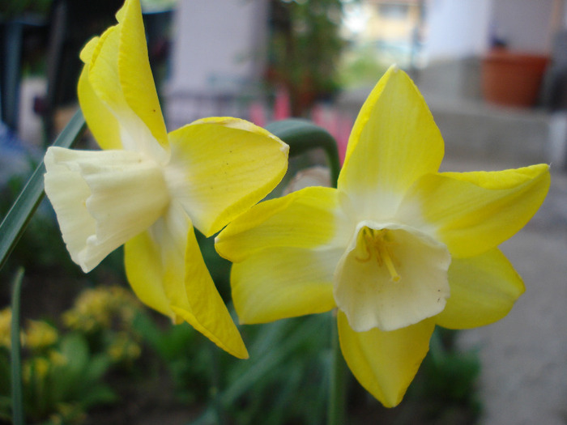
The actual distance between the small yellow flower at column 386, row 242 and the daffodil petal at column 180, row 280 is close to 4.4 cm.
The range from the camera to the flower center at column 391, row 277 is 13.6 cm.
The depth of the daffodil petal at column 180, row 280 is 13.2 cm.
The green stem at column 336, row 380 is at a depth of 15.2 cm.
The distance between the lens and the spot at pixel column 467, row 280 is 13.5 cm.
